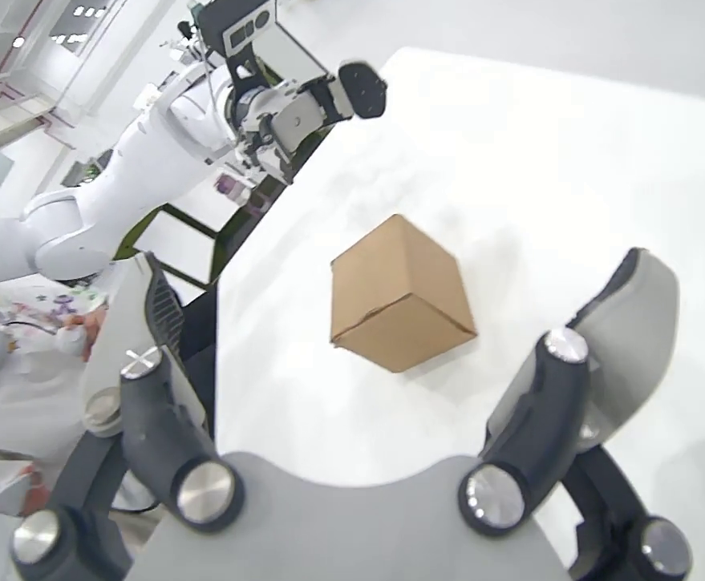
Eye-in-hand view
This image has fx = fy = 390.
| estimated depth of the carton at (400,297) | 26.1 centimetres |
| estimated depth of the spot at (121,45) | 437.2 centimetres |
| estimated depth of the spot at (305,120) | 35.6 centimetres |
| estimated depth of the spot at (229,544) | 6.2 centimetres |
| estimated depth of the spot at (651,35) | 92.1 centimetres |
